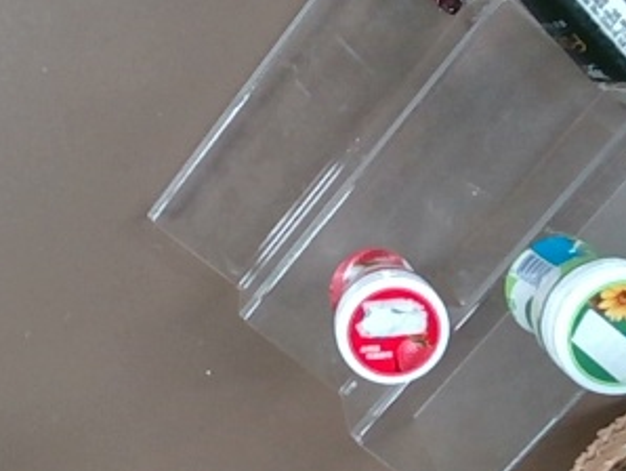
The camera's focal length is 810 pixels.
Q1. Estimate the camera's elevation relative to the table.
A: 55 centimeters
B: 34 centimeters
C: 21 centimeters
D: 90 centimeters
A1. A

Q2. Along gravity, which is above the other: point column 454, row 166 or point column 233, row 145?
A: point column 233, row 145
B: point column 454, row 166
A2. B

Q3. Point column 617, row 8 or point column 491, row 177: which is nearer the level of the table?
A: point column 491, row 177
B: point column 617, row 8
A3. A

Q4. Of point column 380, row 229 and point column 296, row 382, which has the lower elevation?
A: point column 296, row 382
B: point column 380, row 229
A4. A

